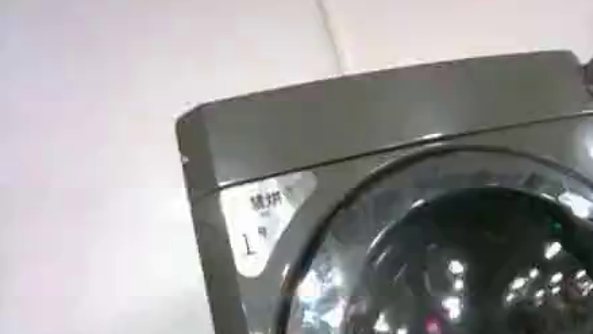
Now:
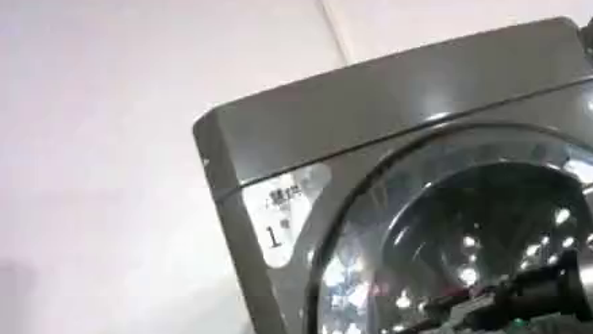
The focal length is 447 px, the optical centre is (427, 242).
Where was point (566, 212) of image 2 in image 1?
[558, 245]
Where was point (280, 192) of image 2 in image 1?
[260, 198]
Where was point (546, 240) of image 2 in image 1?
[535, 273]
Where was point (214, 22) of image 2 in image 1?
[217, 29]
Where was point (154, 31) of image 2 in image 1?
[155, 33]
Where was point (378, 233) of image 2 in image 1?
[361, 249]
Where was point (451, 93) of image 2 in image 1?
[449, 114]
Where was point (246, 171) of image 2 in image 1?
[227, 172]
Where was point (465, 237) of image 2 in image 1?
[452, 262]
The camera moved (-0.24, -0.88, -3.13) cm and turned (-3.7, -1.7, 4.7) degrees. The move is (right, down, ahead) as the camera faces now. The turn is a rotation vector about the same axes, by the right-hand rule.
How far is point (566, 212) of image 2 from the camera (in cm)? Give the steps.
In image 1: (558, 245)
Lens distortion: small
Corrected for the turn = (558, 245) rotated by (3.7, 1.7, -4.7) degrees = (571, 205)
Parallax in y = 205 − 212 = -7 px, too small to triangulate
Depth by eye ≈ 64.8 cm
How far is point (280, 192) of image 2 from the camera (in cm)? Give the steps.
In image 1: (260, 198)
Lens distortion: small
Corrected for the turn = (260, 198) rotated by (3.7, 1.7, -4.7) degrees = (270, 183)
Parallax in x = 270 − 280 = -10 px
Pixels from centre = 270 − 427 = -157 px
Depth = (focal length × move right − pixels from centre × move ahead) ÷ parallax = (447 × (-0.24) − (-157) × (-3.13)) ÷ (-10) = (-107.28 − 491.41) ÷ (-10) = -598.69 ÷ (-10) = 59.9 cm
